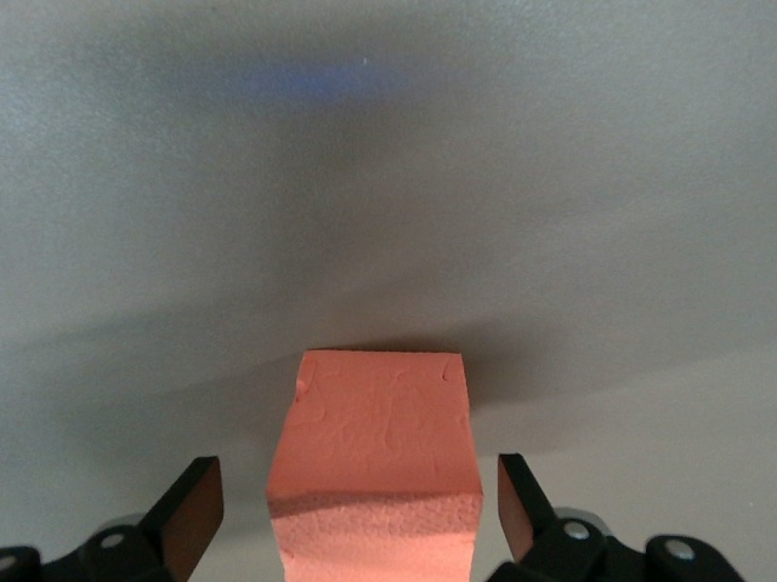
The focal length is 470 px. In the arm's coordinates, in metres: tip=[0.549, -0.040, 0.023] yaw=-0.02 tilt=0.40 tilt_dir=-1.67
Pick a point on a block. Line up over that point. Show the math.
Block: pixel (376, 467)
Where the gripper would land: (360, 463)
Offset right in the image ≈ 0.007 m
Offset up in the image ≈ 0.027 m
Image right, in the arm's axes = (cos(yaw), sin(yaw)) = (cos(-0.02), sin(-0.02)) = (1.000, -0.020)
Image up, in the arm's axes = (-sin(yaw), cos(yaw)) = (0.020, 1.000)
Move = offset right × image right + offset up × image up = 0.007 × (1.000, -0.020) + 0.027 × (0.020, 1.000) = (0.008, 0.027) m
New position = tip + move = (0.549, -0.040) + (0.008, 0.027) = (0.557, -0.013) m
Length of the move = √(0.008² + 0.027²) = 0.028 m
Lined up before moving (within 0.02 m)? 0.028 ≥ 0.02, so no
